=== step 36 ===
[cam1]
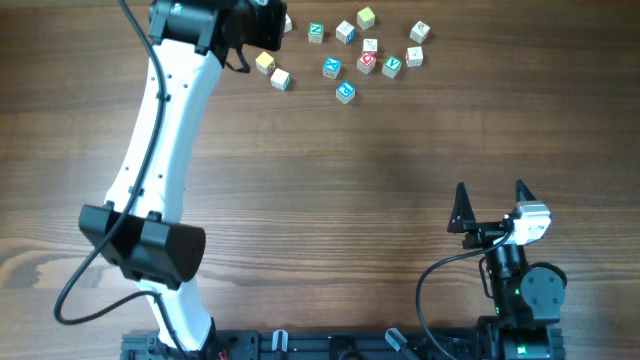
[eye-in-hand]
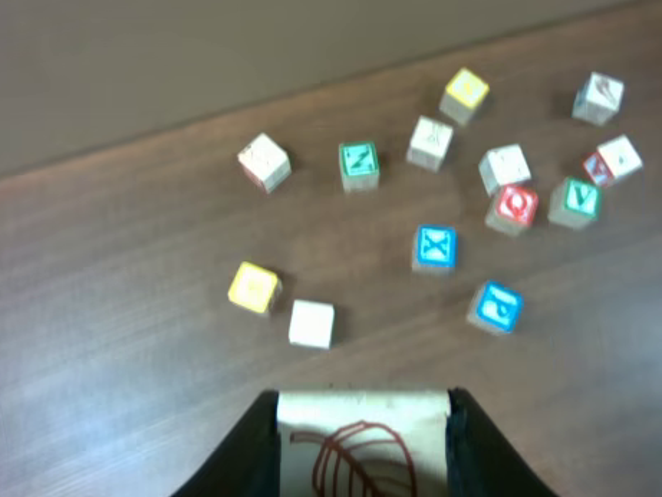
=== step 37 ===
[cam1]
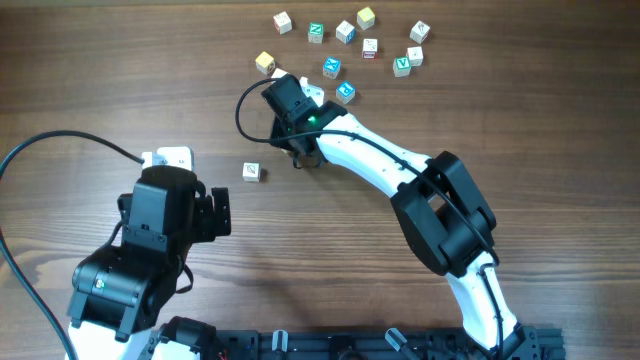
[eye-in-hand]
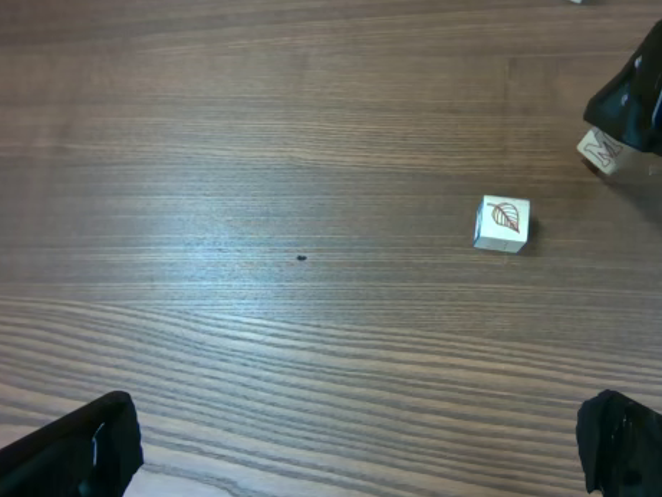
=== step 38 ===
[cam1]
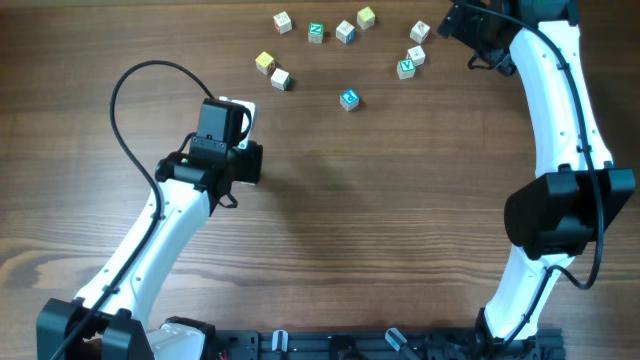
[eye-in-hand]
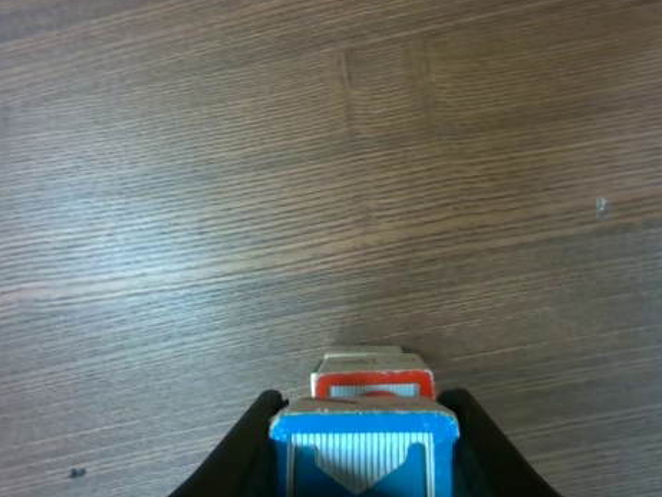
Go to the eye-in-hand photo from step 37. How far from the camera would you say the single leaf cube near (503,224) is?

The depth is 296 mm.

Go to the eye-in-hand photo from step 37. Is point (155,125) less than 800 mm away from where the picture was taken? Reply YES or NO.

YES

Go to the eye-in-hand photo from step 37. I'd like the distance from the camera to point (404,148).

Roughly 354 mm.

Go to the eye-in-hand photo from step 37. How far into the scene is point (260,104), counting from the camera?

It's roughly 386 mm from the lens.

